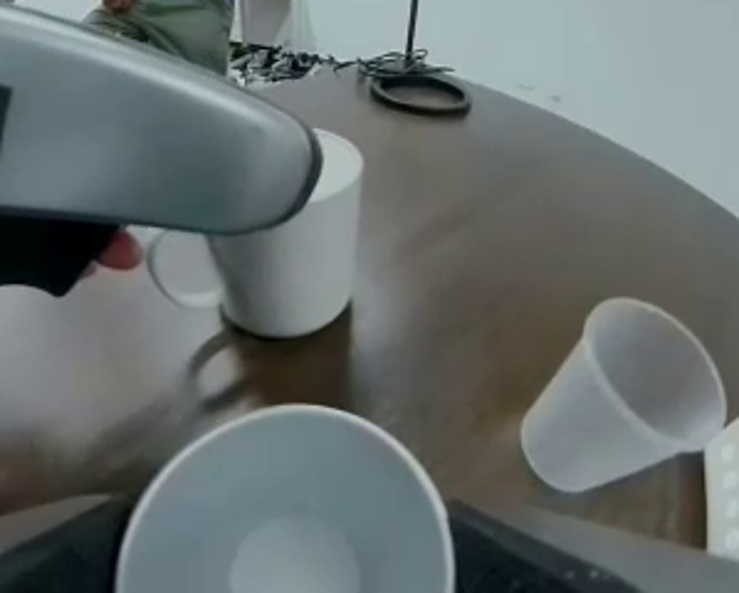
The table located at 465,258 to point 599,396, how far?
A) 74mm
B) 160mm
C) 348mm
D) 754mm
B)
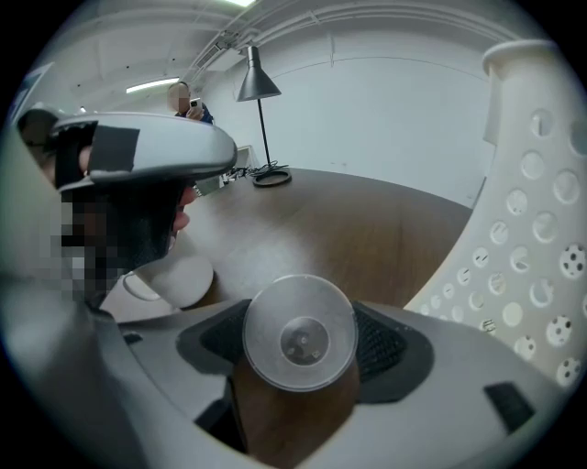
Point 282,208 to point 292,303, how far?
A) 1211mm
B) 560mm
C) 258mm
D) 119mm
C)
